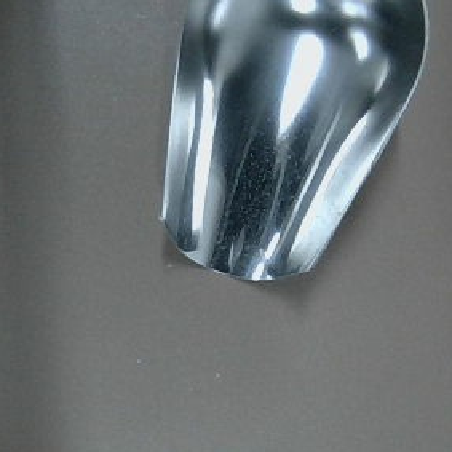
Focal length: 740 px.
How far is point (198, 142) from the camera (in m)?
0.31
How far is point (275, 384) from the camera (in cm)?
33.1
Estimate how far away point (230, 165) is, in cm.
30.7
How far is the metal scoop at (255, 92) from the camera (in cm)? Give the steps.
Real span ~ 9.5 cm
Opposite edges: (175, 80), (401, 115)
Span in pixels = sqrt((401 - 175)**2 + (115 - 80)**2) = 229 px
Depth = focal length * real span / span in pixels = 740 * 9.5 / 229 = 30.7 cm
